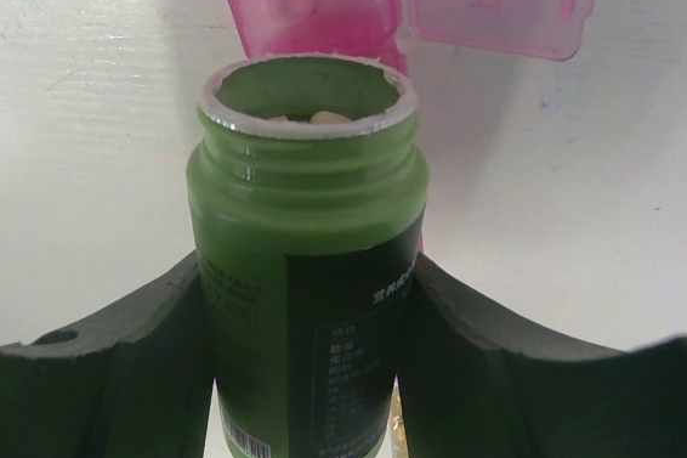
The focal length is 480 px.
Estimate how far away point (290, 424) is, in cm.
10.8
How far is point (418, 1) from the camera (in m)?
0.11
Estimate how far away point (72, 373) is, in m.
0.05
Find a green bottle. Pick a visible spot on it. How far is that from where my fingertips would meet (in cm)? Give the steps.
Where the fingertips would meet: at (306, 244), depth: about 14.9 cm
Green bottle: at (307, 209), depth: about 8.1 cm
Forward = object depth - fingertip depth = 8.1 - 14.9 = -6.8 cm
Right of the fingertips: about 0.1 cm
Down from the fingertips: about -1.4 cm
Straight-line distance = sqrt(forward^2 + right^2 + down^2) = sqrt((-6.8)^2 + 0.1^2 + (-1.4)^2) = 6.9 cm
